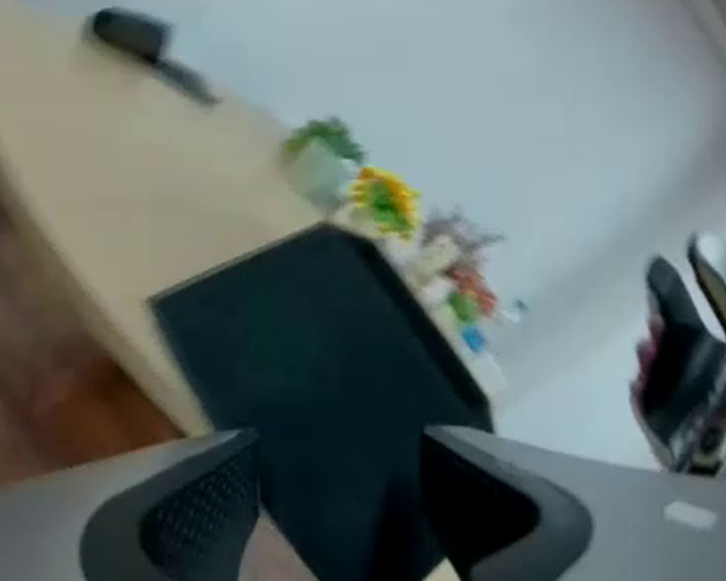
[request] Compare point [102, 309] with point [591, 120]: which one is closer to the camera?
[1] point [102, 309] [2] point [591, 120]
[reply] 1
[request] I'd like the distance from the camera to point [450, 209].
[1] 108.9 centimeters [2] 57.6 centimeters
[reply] 1
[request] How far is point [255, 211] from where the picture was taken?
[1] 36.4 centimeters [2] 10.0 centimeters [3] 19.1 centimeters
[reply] 1
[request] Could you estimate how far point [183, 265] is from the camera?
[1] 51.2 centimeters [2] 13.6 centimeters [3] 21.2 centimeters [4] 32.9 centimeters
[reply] 3
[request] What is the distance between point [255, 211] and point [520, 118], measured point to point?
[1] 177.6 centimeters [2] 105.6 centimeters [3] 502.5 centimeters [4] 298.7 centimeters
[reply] 2
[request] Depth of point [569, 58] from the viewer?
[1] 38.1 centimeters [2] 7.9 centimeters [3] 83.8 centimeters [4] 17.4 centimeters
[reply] 3
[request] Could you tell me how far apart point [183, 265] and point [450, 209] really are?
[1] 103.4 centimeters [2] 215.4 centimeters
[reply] 1
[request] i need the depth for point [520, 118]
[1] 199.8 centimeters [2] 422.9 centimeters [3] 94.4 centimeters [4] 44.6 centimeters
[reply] 3
